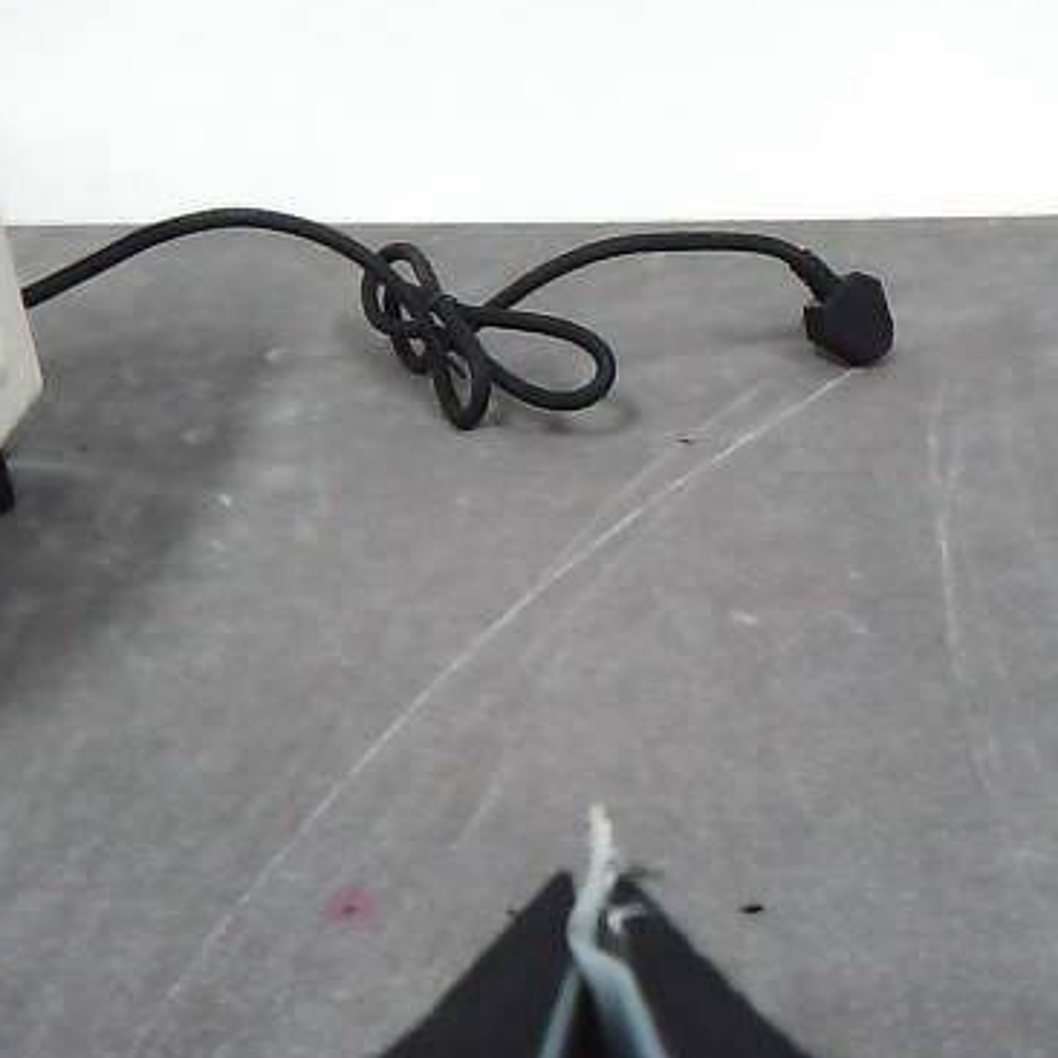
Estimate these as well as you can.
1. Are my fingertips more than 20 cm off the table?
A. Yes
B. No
B
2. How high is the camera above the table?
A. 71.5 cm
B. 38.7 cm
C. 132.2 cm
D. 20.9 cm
D
